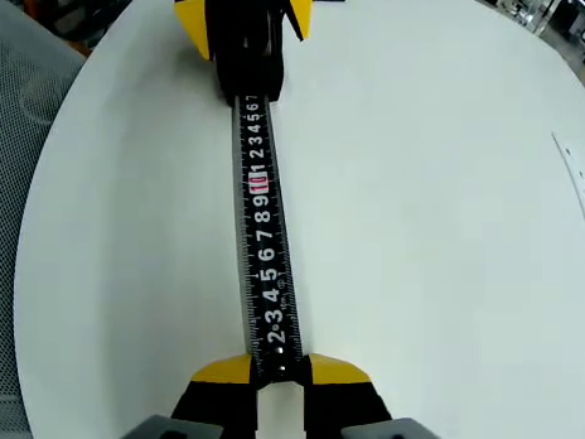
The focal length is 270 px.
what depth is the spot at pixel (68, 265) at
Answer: That's 5.2 in.
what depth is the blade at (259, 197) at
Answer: That's 5.6 in.
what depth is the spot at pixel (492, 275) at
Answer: That's 5.5 in.
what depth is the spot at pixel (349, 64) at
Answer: That's 7.8 in.
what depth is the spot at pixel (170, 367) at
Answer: That's 4.6 in.
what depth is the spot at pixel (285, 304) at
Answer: That's 4.8 in.
